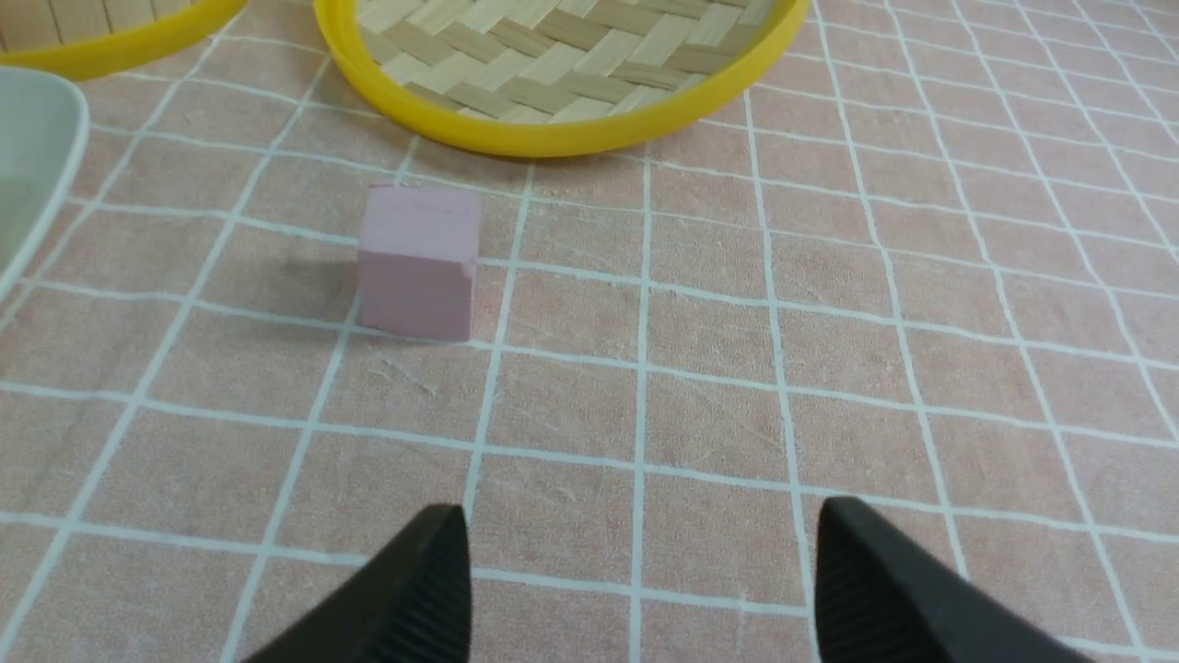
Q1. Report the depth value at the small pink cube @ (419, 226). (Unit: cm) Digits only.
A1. 25.5

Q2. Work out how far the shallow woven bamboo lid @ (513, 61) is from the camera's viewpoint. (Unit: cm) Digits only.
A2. 37.3

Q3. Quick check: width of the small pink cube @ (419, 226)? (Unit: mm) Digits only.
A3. 35

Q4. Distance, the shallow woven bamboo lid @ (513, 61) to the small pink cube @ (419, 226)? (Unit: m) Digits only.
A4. 0.149

